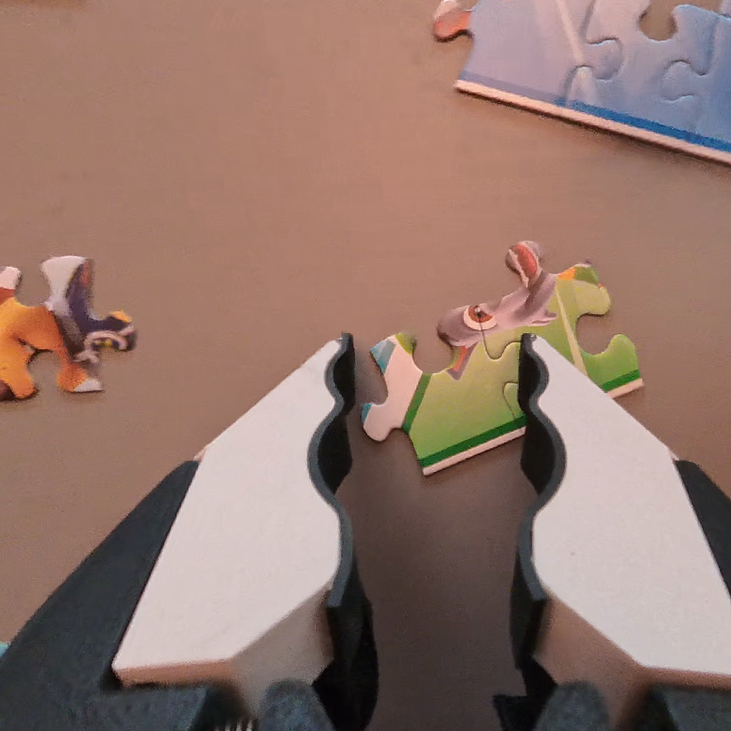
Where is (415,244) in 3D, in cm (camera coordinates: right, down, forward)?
(1.6, -3.4, 15.8)

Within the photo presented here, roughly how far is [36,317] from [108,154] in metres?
0.052

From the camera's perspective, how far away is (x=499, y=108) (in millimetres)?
157

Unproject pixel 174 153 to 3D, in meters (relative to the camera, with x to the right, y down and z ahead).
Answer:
(-0.053, -0.060, 0.173)

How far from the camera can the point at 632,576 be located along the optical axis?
0.066 metres

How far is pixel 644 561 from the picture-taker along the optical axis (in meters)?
0.068

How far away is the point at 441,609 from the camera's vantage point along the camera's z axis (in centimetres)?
15.0

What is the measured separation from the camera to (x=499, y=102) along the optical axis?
157mm

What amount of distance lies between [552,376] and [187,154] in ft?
0.412

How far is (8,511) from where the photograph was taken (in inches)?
6.89

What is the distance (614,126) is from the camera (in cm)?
15.0

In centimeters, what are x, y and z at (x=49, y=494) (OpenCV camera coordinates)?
(-9.0, 3.9, 17.3)

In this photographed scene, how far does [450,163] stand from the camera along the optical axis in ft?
0.519

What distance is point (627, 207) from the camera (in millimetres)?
148
